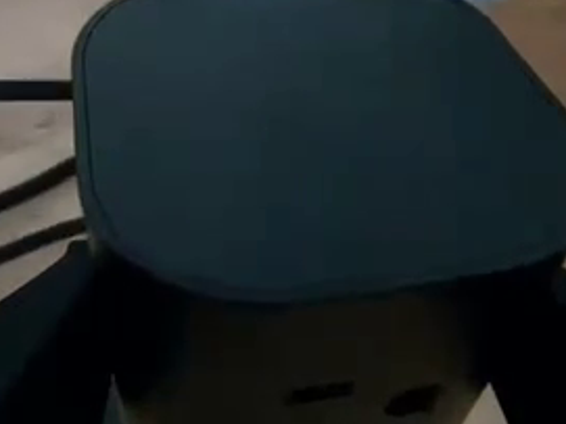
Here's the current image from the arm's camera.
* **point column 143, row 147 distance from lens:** 7.6 cm
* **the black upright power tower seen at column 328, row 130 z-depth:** 8.1 cm
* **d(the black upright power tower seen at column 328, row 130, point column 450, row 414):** 4.7 cm
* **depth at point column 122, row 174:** 7.3 cm
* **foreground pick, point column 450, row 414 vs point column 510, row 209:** point column 510, row 209
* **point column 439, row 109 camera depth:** 8.6 cm
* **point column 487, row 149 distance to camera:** 8.3 cm
